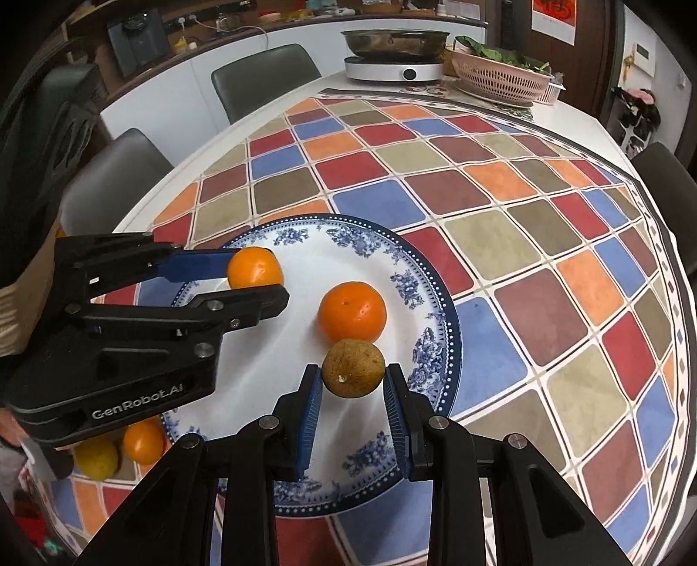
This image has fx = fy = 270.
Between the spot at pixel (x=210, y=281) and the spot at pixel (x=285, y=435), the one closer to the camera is the spot at pixel (x=285, y=435).
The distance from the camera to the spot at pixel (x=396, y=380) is ten centimetres.
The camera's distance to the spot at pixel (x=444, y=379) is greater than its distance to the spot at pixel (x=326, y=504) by three centimetres.
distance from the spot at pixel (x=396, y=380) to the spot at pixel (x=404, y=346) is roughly six centimetres
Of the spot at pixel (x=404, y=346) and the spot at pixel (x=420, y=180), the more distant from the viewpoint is the spot at pixel (x=420, y=180).
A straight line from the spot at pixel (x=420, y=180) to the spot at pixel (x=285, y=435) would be twenty-six centimetres long.
